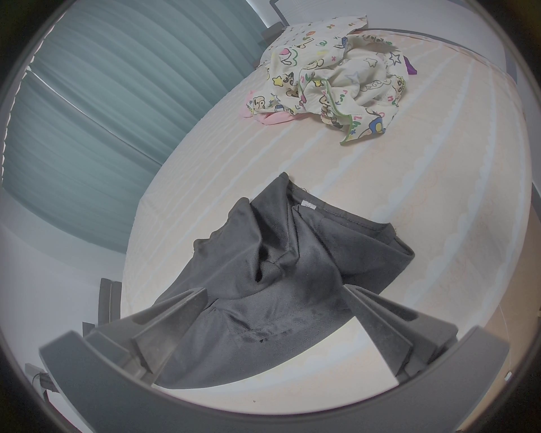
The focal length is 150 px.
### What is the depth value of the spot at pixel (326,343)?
Maybe 10.3 centimeters.

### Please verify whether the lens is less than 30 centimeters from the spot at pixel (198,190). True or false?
false

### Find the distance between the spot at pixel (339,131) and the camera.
Roughly 20.0 centimeters from the viewpoint.

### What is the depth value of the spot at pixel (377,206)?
The camera is 13.5 centimeters from the spot at pixel (377,206).

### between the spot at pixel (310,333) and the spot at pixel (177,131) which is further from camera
The spot at pixel (177,131), I'd say.

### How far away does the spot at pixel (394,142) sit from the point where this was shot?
Estimated at 14.5 centimeters.

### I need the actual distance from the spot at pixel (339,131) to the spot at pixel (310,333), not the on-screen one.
About 27.0 centimeters.

